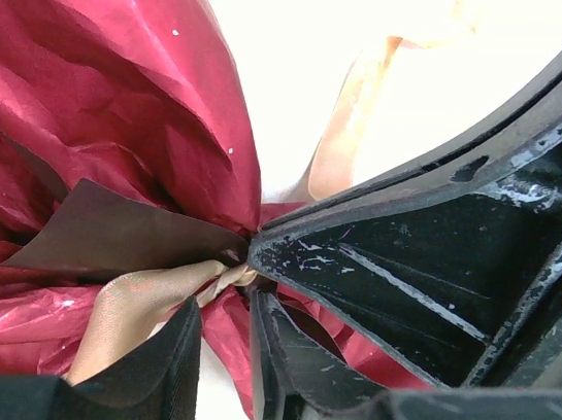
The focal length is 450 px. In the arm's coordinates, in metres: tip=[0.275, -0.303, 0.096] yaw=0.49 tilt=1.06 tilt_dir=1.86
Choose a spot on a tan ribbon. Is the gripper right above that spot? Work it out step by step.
Tan ribbon: pixel (139, 299)
Where the gripper would land: (208, 306)
Error right in the picture ≈ -0.029 m
Error up in the picture ≈ 0.002 m
Picture right, in the arm's axes = (cos(yaw), sin(yaw)) = (cos(0.49), sin(0.49)) = (0.882, 0.471)
Picture up, in the arm's axes = (-sin(yaw), cos(yaw)) = (-0.471, 0.882)
Move = error right × picture right + error up × picture up = -0.029 × (0.882, 0.471) + 0.002 × (-0.471, 0.882) = (-0.027, -0.012) m
Goal = tip + move = (0.275, -0.303) + (-0.027, -0.012) = (0.248, -0.315) m
Length of the move = √((-0.027)² + (-0.012)²) = 0.030 m
Lined up (within 0.02 m)? 0.030 ≥ 0.02, so no
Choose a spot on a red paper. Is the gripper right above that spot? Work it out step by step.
Red paper: pixel (99, 79)
Where the gripper would land: (208, 306)
Error right in the picture ≈ -0.045 m
Error up in the picture ≈ 0.068 m
Picture right, in the arm's axes = (cos(yaw), sin(yaw)) = (cos(0.49), sin(0.49)) = (0.882, 0.471)
Picture up, in the arm's axes = (-sin(yaw), cos(yaw)) = (-0.471, 0.882)
Move = error right × picture right + error up × picture up = -0.045 × (0.882, 0.471) + 0.068 × (-0.471, 0.882) = (-0.072, 0.039) m
Goal = tip + move = (0.275, -0.303) + (-0.072, 0.039) = (0.203, -0.264) m
Length of the move = √((-0.072)² + 0.039²) = 0.082 m
Lined up (within 0.02 m)? 0.082 ≥ 0.02, so no
